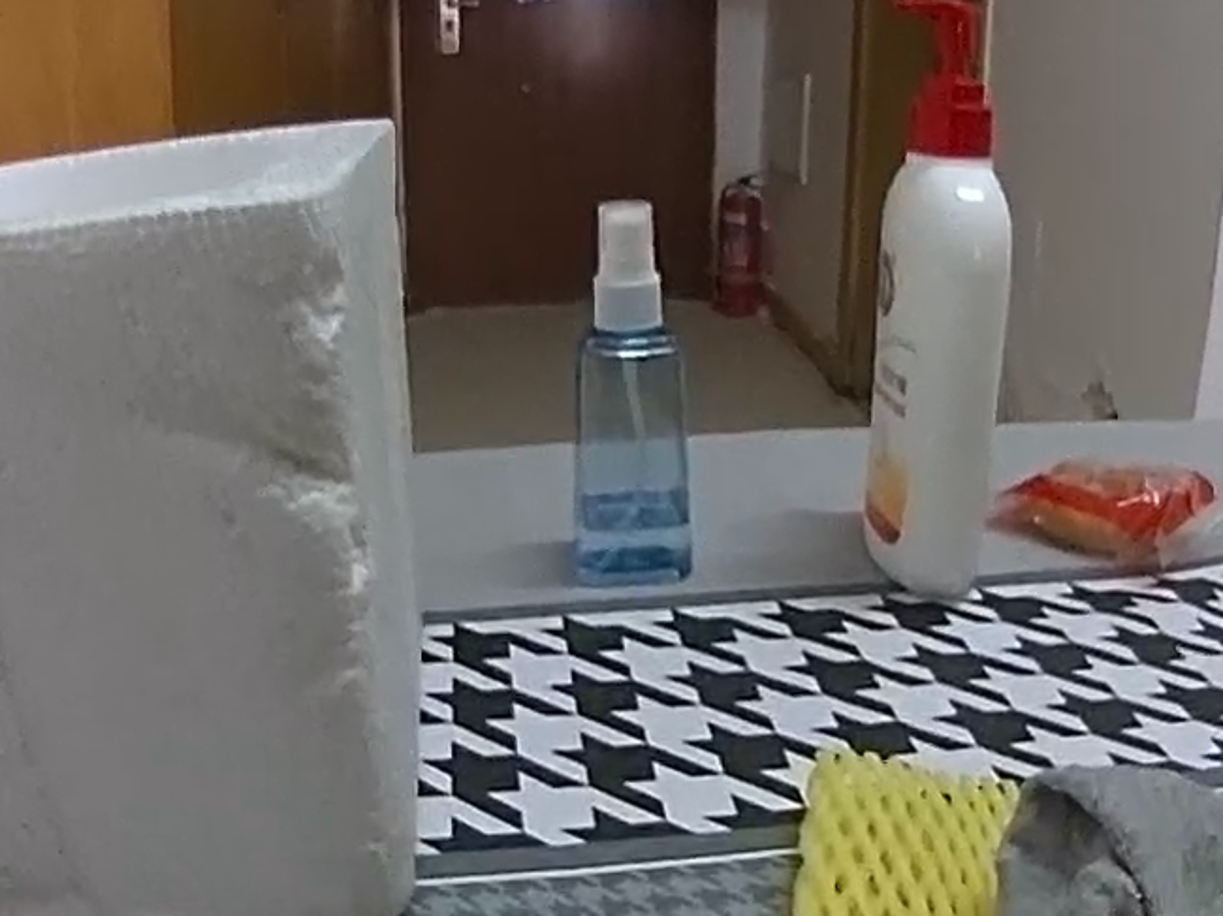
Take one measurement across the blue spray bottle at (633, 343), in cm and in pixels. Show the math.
Actual size ≈ 12.9 cm
Endpoints: (633, 202), (633, 582)
Apparent size = 582 − 202 = 380 px
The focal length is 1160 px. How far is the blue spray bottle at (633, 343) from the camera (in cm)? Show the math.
Depth = focal length × actual size ÷ apparent size = 1160 × 12.9 ÷ 380 = 39.4 cm
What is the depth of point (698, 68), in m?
3.55
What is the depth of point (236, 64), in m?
1.43
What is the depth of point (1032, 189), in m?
1.82
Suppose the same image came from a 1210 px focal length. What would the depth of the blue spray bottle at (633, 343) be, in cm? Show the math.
Depth = focal length × actual size ÷ apparent size = 1210 × 12.9 ÷ 380 = 41.1 cm
